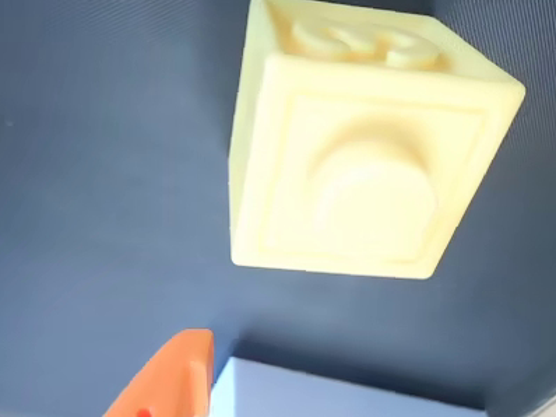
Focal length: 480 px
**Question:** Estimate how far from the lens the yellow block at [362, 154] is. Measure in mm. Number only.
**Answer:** 102

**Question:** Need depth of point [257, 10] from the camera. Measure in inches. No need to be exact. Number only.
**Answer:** 5

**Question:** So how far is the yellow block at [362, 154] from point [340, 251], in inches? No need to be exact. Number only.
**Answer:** 1

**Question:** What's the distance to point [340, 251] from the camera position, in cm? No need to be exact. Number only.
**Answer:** 12

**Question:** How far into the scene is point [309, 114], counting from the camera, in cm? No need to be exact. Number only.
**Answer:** 10

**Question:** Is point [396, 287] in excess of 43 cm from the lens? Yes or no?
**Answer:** no

